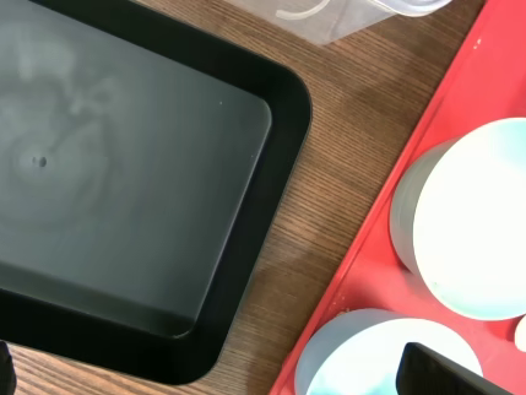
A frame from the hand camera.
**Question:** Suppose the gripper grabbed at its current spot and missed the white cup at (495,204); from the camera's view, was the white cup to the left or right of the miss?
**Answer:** right

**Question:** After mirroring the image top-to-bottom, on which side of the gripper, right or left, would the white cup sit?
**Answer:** right

